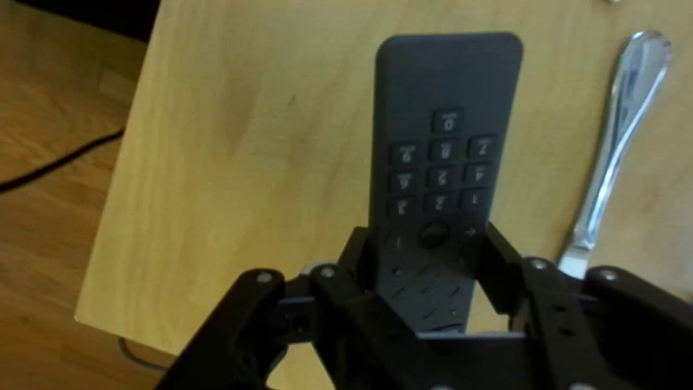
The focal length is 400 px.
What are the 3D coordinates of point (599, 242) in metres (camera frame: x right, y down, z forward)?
(0.154, 0.028, 0.245)

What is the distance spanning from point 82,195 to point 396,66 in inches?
48.23

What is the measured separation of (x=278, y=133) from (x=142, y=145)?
8.0cm

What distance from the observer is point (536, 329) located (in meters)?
0.09

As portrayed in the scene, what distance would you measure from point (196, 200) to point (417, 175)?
157 millimetres

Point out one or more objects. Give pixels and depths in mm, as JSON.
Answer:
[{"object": "black remote control", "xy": [447, 81], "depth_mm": 119}]

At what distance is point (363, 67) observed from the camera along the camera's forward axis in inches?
8.74

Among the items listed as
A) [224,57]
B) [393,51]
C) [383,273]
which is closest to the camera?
[393,51]

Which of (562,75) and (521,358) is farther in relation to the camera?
(562,75)

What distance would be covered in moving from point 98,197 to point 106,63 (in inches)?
14.01

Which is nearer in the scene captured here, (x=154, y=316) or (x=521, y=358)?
(x=521, y=358)

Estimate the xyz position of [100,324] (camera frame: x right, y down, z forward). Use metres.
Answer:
(-0.163, 0.083, 0.260)

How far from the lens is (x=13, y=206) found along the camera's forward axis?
109.6cm

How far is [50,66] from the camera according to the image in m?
1.01

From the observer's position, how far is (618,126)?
8.85 inches

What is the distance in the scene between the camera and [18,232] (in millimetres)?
1112

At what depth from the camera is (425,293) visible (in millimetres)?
153

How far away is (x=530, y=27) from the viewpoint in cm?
21.7
